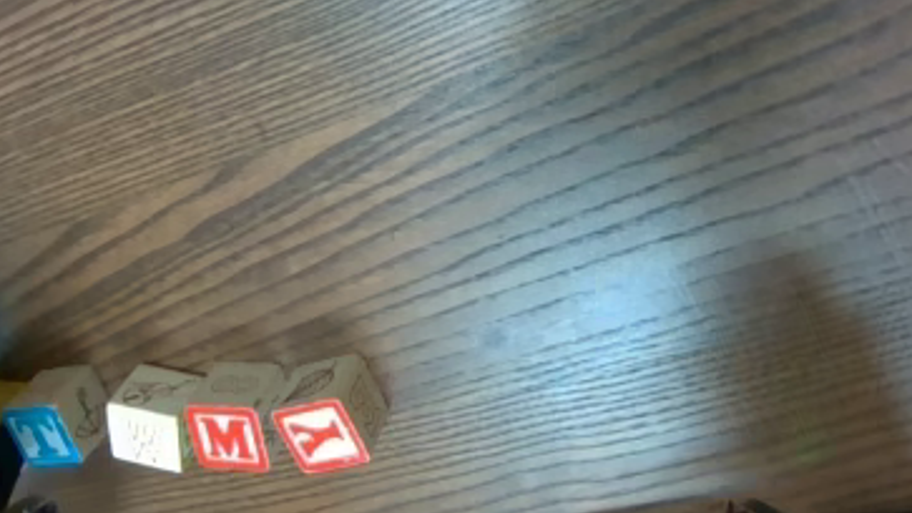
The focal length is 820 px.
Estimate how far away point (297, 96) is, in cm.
27.7
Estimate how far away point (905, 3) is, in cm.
22.1
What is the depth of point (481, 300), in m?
0.295
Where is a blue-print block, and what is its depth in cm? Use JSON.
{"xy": [33, 423], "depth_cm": 33.9}
